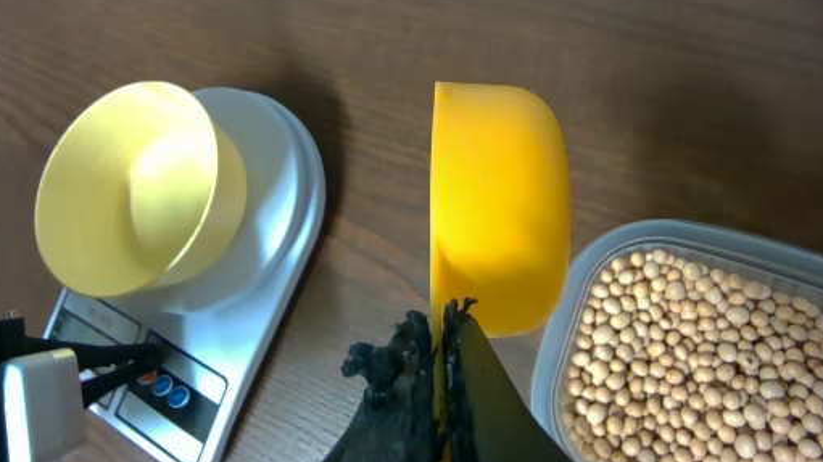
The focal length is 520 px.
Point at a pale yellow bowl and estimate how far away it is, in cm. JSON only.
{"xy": [142, 195], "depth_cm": 32.4}
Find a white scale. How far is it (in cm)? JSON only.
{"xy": [210, 316], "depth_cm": 30.7}
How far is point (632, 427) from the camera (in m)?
0.207
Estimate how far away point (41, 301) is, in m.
0.371
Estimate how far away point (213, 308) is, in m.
0.299
